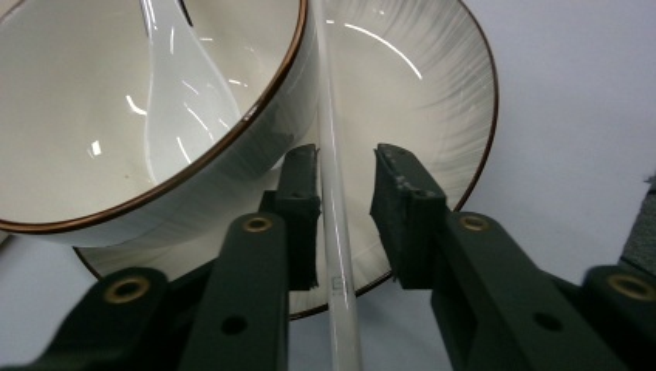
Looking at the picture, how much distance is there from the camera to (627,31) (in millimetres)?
151

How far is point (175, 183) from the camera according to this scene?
7.2 cm

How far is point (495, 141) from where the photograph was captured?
140 millimetres

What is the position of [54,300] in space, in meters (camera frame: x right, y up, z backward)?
(-0.119, -0.051, -0.146)

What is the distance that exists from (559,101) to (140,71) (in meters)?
0.177

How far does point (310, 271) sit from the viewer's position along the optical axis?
0.260 ft

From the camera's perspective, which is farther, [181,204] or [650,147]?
[650,147]

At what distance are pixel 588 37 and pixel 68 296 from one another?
10.24 inches

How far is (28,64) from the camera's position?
11.9 centimetres

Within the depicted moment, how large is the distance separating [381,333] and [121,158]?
0.399 feet

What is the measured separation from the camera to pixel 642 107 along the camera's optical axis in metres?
0.134

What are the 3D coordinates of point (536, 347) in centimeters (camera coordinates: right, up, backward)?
(2.9, -2.2, -4.6)

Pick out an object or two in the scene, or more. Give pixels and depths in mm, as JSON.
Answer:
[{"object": "plate", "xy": [433, 99], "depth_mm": 139}, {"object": "white bowl", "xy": [92, 155], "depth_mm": 130}, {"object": "white spoon", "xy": [178, 99], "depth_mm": 129}]

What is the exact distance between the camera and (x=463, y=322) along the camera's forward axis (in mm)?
66

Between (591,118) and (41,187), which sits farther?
(591,118)

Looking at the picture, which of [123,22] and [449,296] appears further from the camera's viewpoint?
[123,22]

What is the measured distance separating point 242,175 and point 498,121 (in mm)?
115

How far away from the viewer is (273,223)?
0.073 metres
